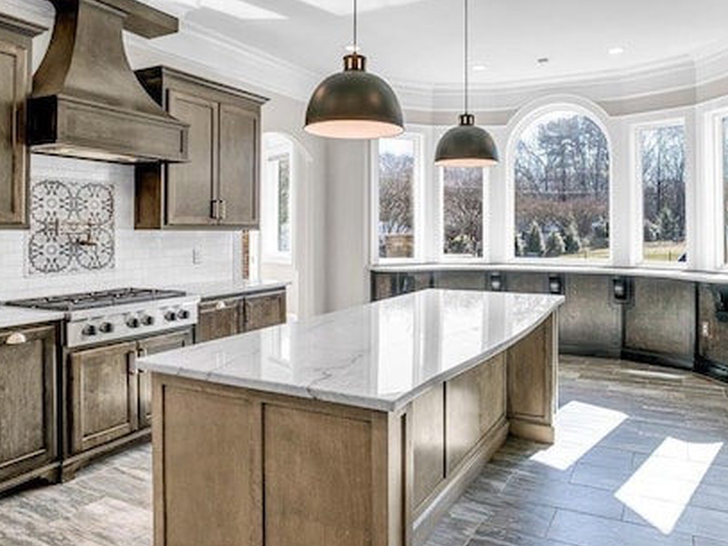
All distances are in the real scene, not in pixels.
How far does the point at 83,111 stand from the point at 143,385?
1.64 m

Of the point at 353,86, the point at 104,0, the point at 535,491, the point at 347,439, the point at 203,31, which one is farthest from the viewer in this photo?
the point at 203,31

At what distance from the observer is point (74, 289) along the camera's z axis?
157 inches

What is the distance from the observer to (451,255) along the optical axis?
22.7ft

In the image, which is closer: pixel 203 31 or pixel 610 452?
pixel 610 452

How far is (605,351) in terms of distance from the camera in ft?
19.6

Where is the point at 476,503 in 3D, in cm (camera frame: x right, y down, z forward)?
(56, 113, 298)

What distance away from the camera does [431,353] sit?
2.16 m

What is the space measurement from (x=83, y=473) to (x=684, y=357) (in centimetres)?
496

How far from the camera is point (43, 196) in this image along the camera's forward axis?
3.79 meters

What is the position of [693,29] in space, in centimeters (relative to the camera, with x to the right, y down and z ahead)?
(273, -202, 470)

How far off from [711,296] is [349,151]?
3795 millimetres

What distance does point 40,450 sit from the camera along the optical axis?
323 centimetres

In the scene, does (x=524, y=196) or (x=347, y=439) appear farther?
(x=524, y=196)

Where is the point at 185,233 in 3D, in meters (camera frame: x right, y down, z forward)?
(-1.42, -0.32, 4.82)

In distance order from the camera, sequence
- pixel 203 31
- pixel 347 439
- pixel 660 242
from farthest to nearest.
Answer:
pixel 660 242
pixel 203 31
pixel 347 439

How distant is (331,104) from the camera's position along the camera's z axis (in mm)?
2449

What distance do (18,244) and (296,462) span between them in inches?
106

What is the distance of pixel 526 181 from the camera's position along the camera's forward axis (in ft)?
21.8

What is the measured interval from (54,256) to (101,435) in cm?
119

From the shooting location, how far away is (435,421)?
2.79 m

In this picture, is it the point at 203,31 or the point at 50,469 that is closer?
the point at 50,469

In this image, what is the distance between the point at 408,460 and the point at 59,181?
314cm
